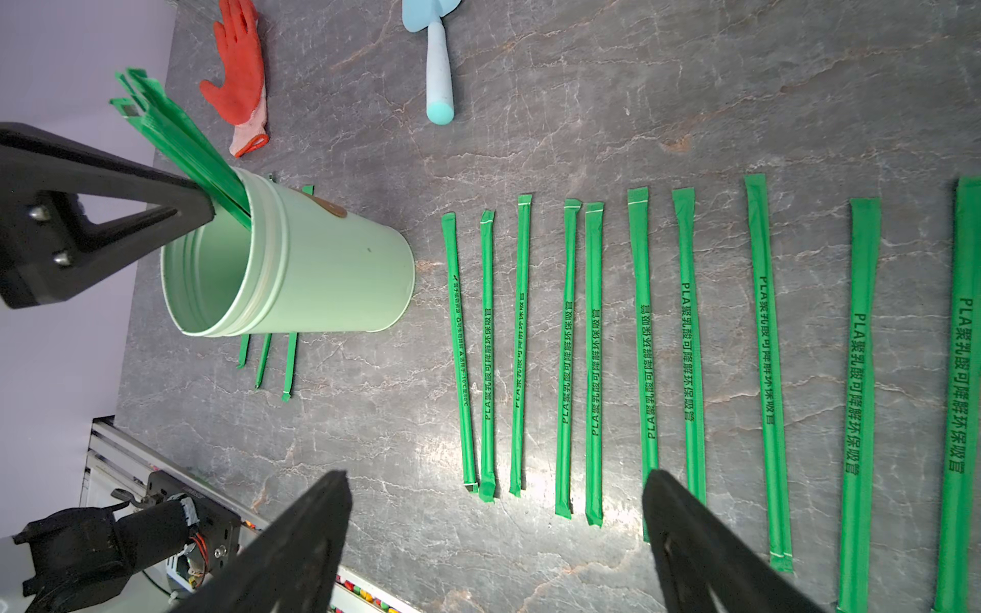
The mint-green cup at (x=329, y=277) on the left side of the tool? Yes.
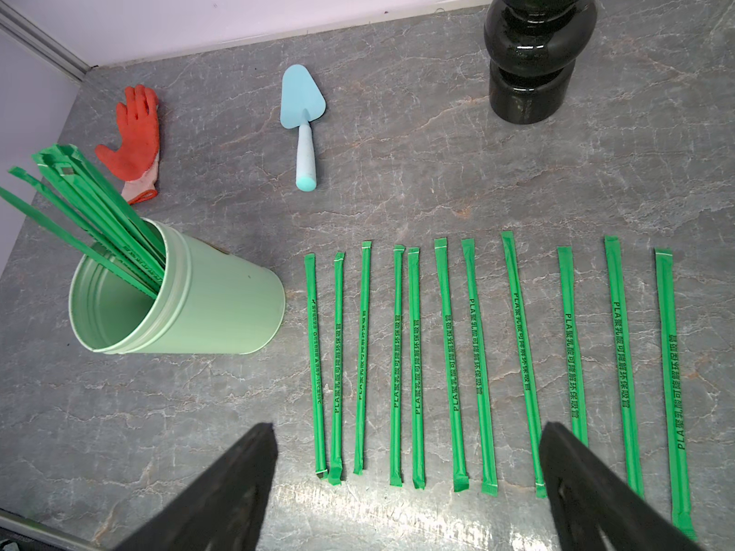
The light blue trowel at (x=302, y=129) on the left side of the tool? Yes.
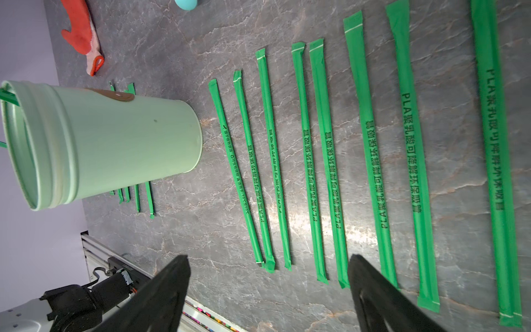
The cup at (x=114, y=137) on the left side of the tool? Yes.
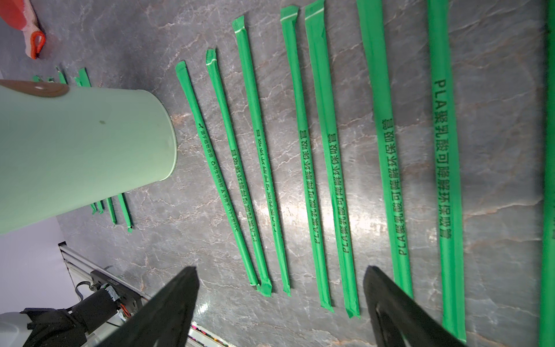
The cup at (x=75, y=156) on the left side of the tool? Yes.
